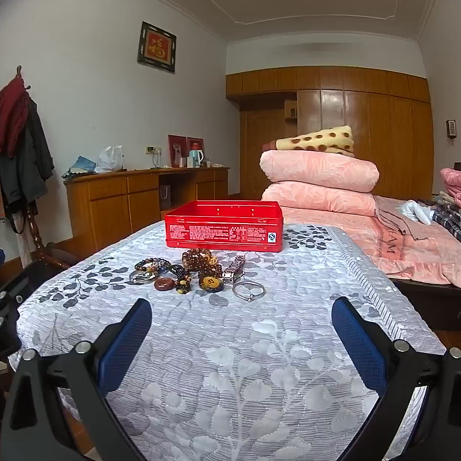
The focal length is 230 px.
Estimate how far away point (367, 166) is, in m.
0.967
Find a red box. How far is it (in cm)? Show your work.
Pixel: (246, 226)
Opposite edges: (165, 223), (282, 226)
Span in pixels = sqrt((282 - 165)**2 + (226 - 223)**2) = 117 px
True span ~ 23.6 cm
Depth = focal length * true span / span in pixels = 230 * 23.6 / 117 = 46.4 cm
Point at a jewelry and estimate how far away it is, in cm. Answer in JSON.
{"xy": [252, 283], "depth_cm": 31.6}
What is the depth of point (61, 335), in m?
0.170
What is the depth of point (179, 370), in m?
0.159
